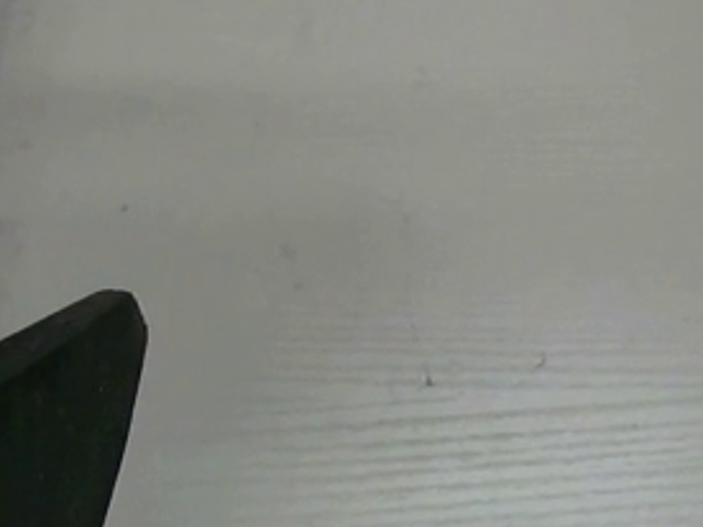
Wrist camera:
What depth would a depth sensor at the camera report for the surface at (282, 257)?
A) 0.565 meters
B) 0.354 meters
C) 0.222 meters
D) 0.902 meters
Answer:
B
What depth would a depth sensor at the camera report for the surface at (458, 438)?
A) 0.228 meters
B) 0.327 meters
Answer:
B
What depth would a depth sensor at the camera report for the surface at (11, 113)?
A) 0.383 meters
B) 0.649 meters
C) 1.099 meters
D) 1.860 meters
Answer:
A
